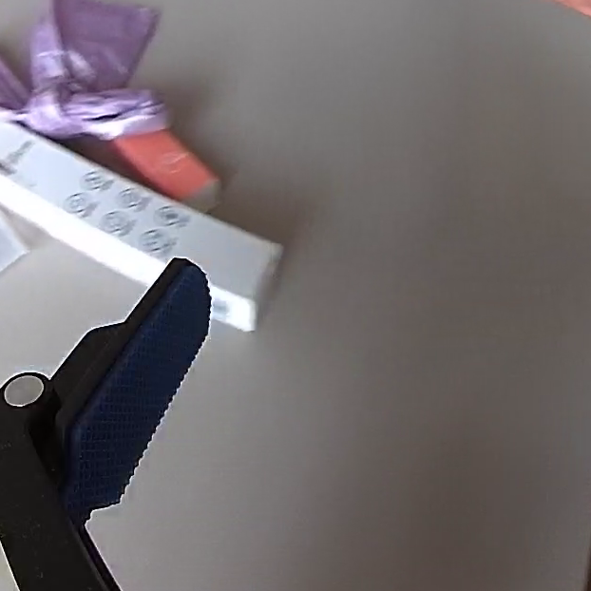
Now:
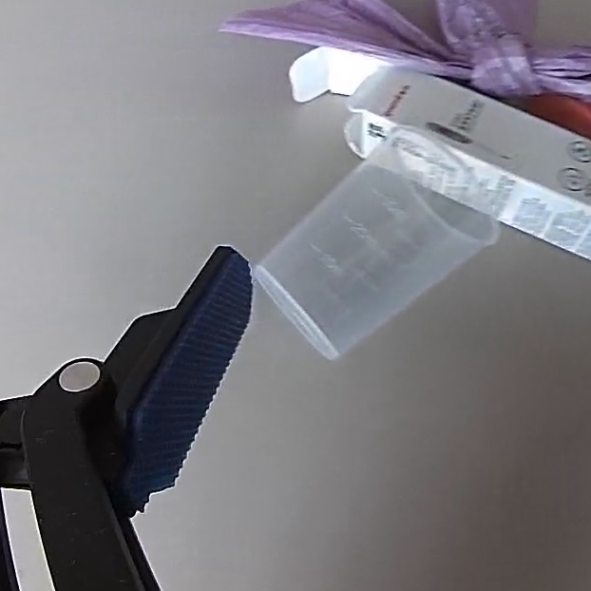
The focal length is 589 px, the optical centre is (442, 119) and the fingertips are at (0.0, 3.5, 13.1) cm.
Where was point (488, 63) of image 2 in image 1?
[34, 110]
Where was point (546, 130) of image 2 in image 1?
[72, 163]
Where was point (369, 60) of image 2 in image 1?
out of view
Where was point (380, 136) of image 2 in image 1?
out of view
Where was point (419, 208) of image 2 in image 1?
out of view
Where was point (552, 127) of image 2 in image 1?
[79, 160]
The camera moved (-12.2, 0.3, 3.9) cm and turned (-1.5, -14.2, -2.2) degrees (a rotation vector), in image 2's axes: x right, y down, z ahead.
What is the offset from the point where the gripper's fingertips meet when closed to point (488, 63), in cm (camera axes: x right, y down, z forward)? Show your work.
In image 1: (34, 110)
Lens distortion: too large to triangulate
Depth by eye ~ 18.1 cm
Right of the camera = (x - centre x) * depth / focal length = (488 - 442) * 18.1 / 589 = 1.4 cm
Down from the camera = (y - centre y) * depth / focal length = (63 - 119) * 18.1 / 589 = -1.7 cm
From the fingertips = (right, down, depth) - fingertips = (1.4, -1.7, 18.1) - (0.0, 3.5, 13.1) = (1.4, -5.2, 5.0) cm
Is that point where the fingertips would close? no
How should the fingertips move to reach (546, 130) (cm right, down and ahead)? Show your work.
In image 1: (72, 163)
Lens distortion: too large to triangulate
Depth by eye ~ 17.9 cm
Right of the camera = (x - centre x) * depth / focal length = (546 - 442) * 17.9 / 589 = 3.2 cm
Down from the camera = (y - centre y) * depth / focal length = (130 - 119) * 17.9 / 589 = 0.3 cm
From the fingertips = (right, down, depth) - fingertips = (3.2, 0.3, 17.9) - (0.0, 3.5, 13.1) = (3.2, -3.2, 4.8) cm
Is that point where the fingertips would close? no
